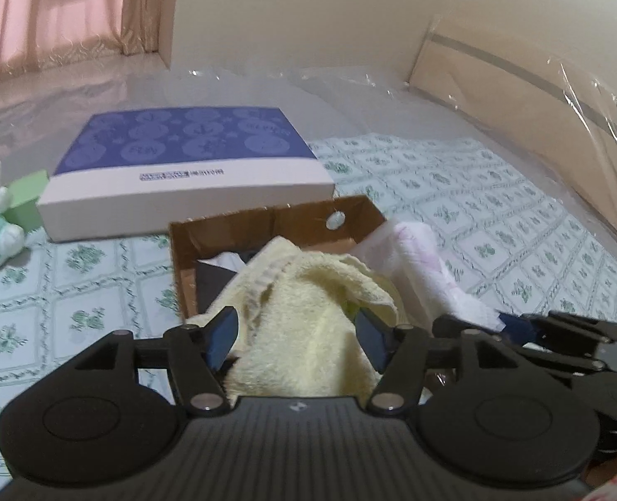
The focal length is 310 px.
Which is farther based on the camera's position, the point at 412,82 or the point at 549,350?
the point at 412,82

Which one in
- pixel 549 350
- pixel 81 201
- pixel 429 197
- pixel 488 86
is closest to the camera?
pixel 549 350

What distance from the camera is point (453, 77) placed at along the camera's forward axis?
48.27 inches

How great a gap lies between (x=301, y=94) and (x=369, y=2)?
73.7cm

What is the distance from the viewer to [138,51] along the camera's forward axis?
1.231 meters

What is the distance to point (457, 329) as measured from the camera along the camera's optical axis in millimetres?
161

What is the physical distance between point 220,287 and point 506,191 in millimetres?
704

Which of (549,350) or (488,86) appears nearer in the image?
(549,350)

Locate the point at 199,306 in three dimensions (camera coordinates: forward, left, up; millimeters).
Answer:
(242, 89, -47)

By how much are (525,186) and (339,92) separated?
653 mm

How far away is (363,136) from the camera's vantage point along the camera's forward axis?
65.3cm

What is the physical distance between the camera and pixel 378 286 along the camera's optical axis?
0.675ft

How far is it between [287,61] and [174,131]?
92.9cm

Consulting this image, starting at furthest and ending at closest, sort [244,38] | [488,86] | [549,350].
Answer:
[488,86]
[244,38]
[549,350]

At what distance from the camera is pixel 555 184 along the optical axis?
84.3 cm

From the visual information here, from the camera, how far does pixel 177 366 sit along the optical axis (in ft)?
0.243

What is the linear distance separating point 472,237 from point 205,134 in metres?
0.428

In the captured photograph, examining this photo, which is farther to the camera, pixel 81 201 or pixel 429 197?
pixel 429 197

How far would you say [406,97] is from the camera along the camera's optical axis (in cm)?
111.6

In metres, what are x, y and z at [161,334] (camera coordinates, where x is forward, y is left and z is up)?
(0.245, 0.129, -0.075)

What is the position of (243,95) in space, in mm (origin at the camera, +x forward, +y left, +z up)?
(734, 171, 410)

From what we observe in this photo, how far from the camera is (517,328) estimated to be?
16.4 centimetres

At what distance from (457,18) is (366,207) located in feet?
4.999
